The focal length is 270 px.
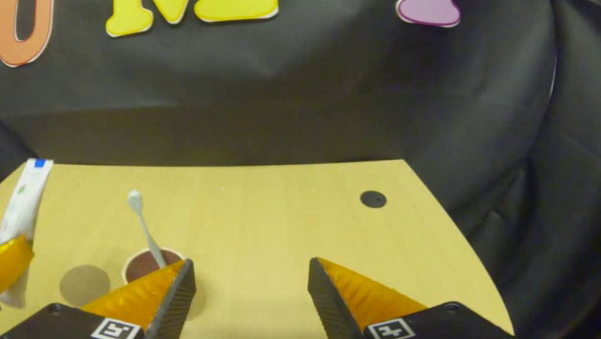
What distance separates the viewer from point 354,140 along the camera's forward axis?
0.57 m

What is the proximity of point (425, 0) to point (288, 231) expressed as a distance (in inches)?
21.10

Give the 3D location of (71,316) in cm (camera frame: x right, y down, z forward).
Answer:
(-7.6, 6.4, 5.3)

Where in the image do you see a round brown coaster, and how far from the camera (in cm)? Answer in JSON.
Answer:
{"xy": [84, 284], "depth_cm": 26.7}

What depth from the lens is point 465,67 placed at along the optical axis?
1.488 feet

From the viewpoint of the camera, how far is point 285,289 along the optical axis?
0.33m

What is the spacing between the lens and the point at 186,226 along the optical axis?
0.42 metres

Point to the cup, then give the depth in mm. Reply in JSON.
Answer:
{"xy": [149, 264], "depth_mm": 258}

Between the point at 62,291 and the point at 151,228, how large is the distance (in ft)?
0.70

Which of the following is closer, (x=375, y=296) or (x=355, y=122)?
(x=375, y=296)

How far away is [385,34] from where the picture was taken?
412 millimetres

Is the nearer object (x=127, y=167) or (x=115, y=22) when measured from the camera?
(x=115, y=22)

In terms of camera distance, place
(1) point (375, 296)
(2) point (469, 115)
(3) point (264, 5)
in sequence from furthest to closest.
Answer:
(2) point (469, 115), (3) point (264, 5), (1) point (375, 296)

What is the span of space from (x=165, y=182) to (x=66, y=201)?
243mm

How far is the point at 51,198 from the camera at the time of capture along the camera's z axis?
0.40 meters

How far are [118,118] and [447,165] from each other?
79.4 cm

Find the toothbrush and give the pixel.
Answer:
(143,222)

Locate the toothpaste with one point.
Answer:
(24, 199)

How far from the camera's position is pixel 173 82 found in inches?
17.34

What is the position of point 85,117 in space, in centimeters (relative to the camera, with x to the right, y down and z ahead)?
(-48.3, -12.8, 44.7)

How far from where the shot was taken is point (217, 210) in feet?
1.51
